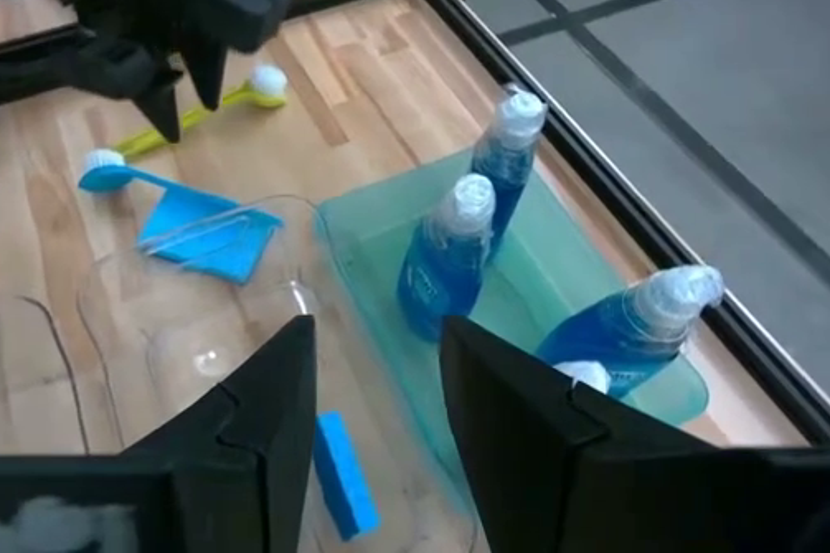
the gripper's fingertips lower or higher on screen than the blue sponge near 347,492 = higher
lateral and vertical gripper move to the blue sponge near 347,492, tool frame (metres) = left by 0.006 / down by 0.162
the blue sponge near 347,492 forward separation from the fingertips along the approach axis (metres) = 0.125
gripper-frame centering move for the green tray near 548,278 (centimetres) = right by 17.1 / down by 12.8
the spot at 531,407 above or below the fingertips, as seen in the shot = below
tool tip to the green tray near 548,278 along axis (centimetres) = 33.3
